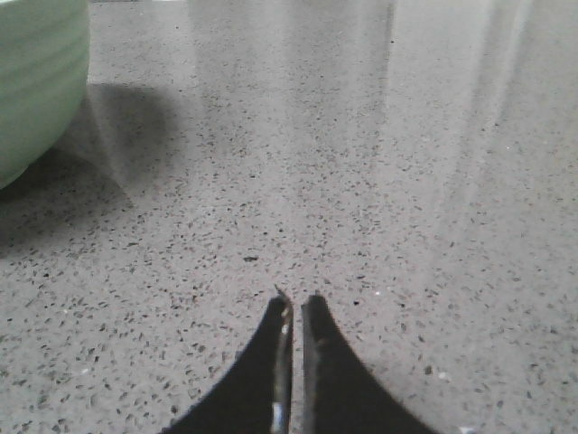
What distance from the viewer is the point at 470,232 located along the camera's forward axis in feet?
0.665

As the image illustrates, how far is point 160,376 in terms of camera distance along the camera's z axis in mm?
146

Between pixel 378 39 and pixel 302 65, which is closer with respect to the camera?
pixel 302 65

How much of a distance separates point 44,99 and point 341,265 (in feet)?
0.488

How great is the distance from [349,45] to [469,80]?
125 millimetres

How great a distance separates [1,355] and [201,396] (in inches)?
2.89

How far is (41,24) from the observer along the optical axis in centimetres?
17.9

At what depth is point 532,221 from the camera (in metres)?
0.209

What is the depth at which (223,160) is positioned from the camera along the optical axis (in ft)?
0.843

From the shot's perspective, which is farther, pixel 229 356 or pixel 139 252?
pixel 139 252

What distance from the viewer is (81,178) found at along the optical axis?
24.2cm

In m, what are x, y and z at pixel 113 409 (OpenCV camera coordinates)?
(-0.055, 0.062, 0.138)

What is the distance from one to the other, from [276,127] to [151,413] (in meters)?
0.195

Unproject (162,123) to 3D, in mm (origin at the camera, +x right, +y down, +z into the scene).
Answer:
(-87, -56, 297)

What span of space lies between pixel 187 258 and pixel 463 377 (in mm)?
116

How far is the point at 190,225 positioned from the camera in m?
0.209

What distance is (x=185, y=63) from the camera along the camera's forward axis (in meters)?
0.390

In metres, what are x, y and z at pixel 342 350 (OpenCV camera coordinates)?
(0.010, 0.027, 0.085)

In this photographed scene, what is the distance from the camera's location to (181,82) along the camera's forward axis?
0.355m

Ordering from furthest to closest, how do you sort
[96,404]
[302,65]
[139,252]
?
1. [302,65]
2. [139,252]
3. [96,404]

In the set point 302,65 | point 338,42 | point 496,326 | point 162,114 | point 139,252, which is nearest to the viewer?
point 496,326

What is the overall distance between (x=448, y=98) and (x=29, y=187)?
0.276m

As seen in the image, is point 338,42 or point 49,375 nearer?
point 49,375
